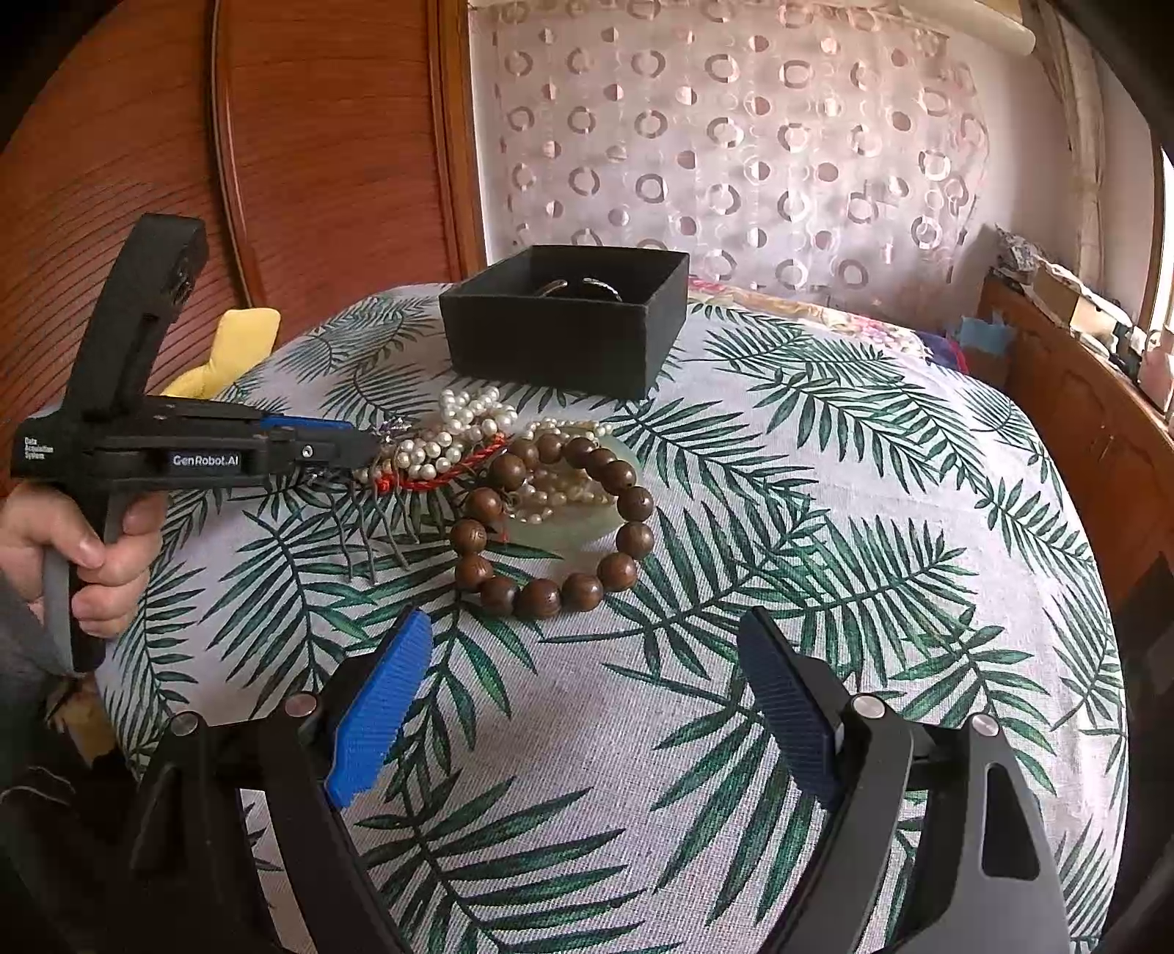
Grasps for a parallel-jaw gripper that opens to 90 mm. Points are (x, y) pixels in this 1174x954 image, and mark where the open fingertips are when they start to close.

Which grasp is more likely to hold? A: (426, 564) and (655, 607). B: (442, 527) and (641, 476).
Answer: B

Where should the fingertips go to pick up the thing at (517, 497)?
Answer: [[465, 488], [679, 516]]

